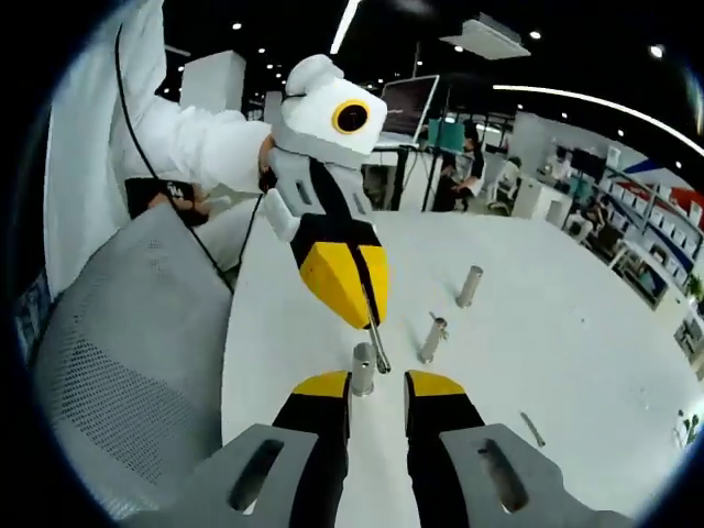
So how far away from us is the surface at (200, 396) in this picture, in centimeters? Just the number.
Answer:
18.9
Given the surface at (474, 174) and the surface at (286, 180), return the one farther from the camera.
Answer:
surface at (474, 174)
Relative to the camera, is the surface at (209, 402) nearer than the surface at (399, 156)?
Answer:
Yes
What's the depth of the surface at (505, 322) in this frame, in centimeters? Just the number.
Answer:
30.0
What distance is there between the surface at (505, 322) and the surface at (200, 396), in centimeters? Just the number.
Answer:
42.2
